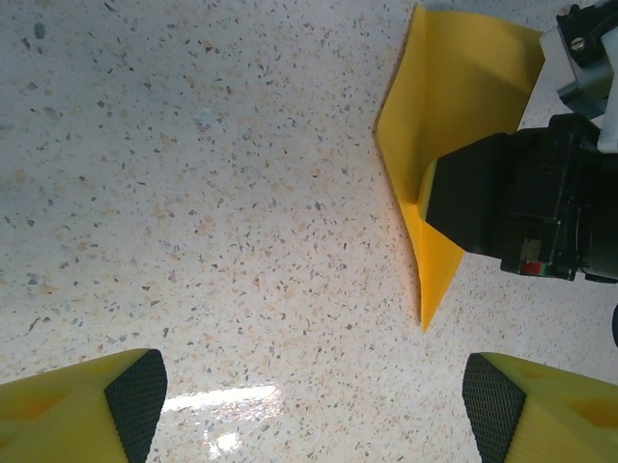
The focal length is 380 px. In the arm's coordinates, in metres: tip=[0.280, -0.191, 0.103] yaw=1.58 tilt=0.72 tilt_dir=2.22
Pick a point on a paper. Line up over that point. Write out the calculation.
Paper: pixel (470, 67)
Where the gripper would land: (196, 295)
Error right in the picture ≈ 0.154 m
Error up in the picture ≈ 0.123 m
Picture right, in the arm's axes = (cos(yaw), sin(yaw)) = (cos(1.58), sin(1.58)) = (-0.009, 1.000)
Picture up, in the arm's axes = (-sin(yaw), cos(yaw)) = (-1.000, -0.009)
Move = error right · picture right + error up · picture up = 0.154 · (-0.009, 1.000) + 0.123 · (-1.000, -0.009) = (-0.124, 0.153) m
Goal = tip + move = (0.280, -0.191) + (-0.124, 0.153) = (0.156, -0.038) m
Length of the move = √((-0.124)² + 0.153²) = 0.197 m
Lined up before the move (within 0.02 m)? 0.197 ≥ 0.02, so no
